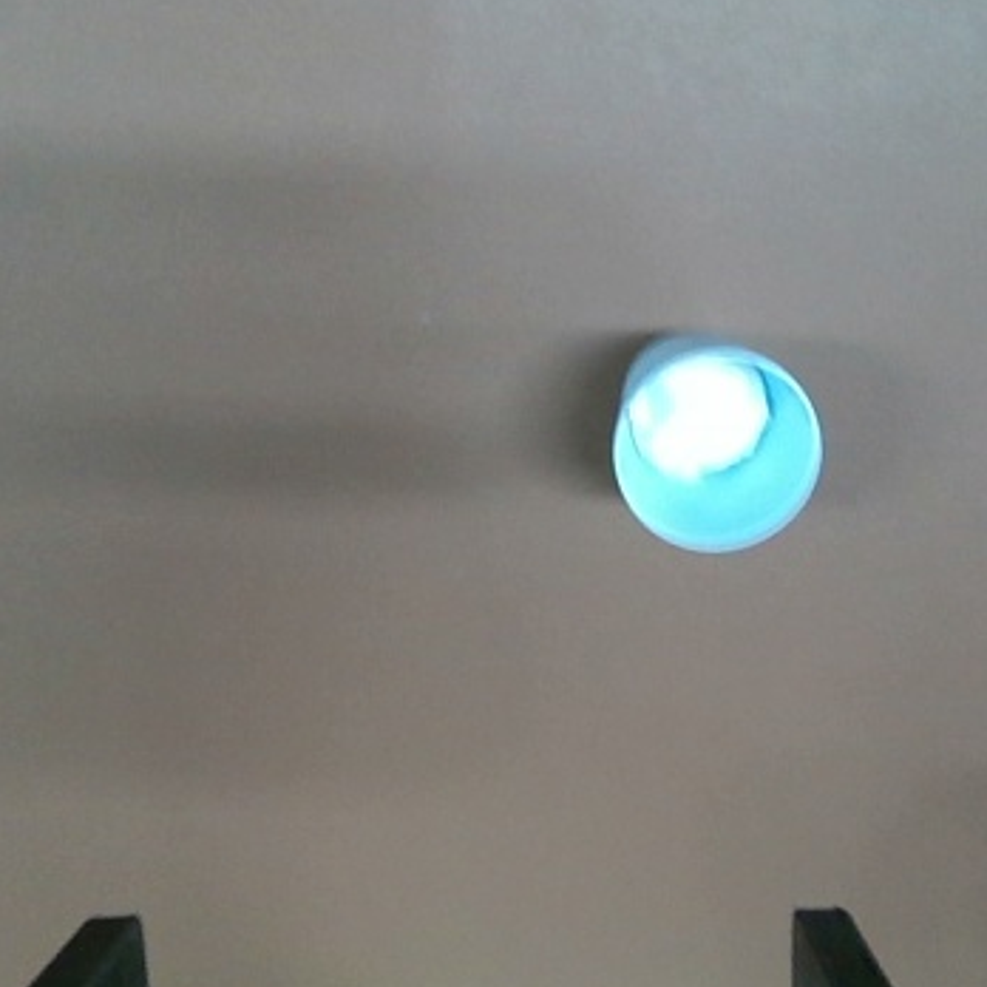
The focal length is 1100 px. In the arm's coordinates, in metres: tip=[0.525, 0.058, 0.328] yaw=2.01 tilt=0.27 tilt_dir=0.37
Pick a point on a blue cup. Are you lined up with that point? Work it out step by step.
Blue cup: pixel (718, 435)
Spot straight below the gripper: (525, 374)
Gap right in the image ≈ 0.080 m
Gap up in the image ≈ -0.019 m
Image right, in the arm's axes = (cos(yaw), sin(yaw)) = (cos(2.01), sin(2.01)) = (-0.425, 0.905)
Image up, in the arm's axes = (-sin(yaw), cos(yaw)) = (-0.905, -0.425)
Move = gap right × image right + gap up × image up = 0.080 × (-0.425, 0.905) + (-0.019) × (-0.905, -0.425) = (-0.017, 0.080) m
New position = tip + move = (0.525, 0.058) + (-0.017, 0.080) = (0.508, 0.138) m
Distance to move = √((-0.017)² + 0.080²) = 0.082 m
Lined up (within 0.02 m)? 0.082 ≥ 0.02, so no
